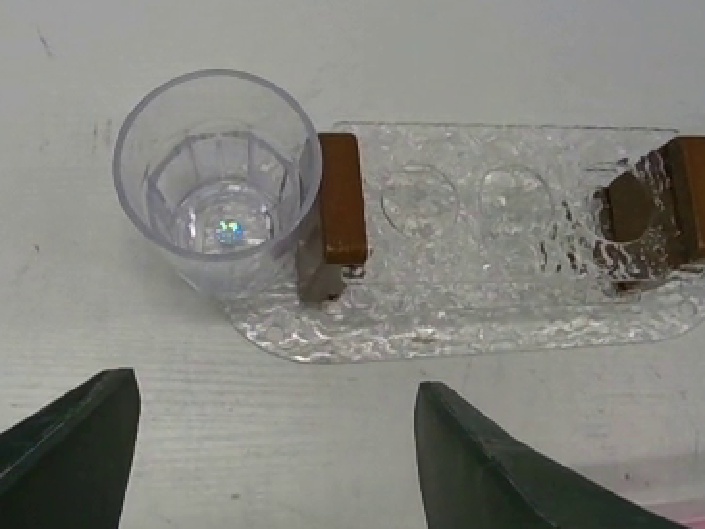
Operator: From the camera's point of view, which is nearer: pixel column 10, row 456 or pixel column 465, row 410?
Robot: pixel column 10, row 456
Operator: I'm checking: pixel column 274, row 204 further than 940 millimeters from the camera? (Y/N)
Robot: N.
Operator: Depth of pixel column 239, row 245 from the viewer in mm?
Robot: 390
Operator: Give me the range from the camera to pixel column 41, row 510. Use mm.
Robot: 94
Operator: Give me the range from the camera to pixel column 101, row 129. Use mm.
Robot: 396
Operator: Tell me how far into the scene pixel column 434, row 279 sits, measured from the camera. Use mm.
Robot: 398
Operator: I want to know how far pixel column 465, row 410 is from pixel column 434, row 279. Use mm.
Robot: 280
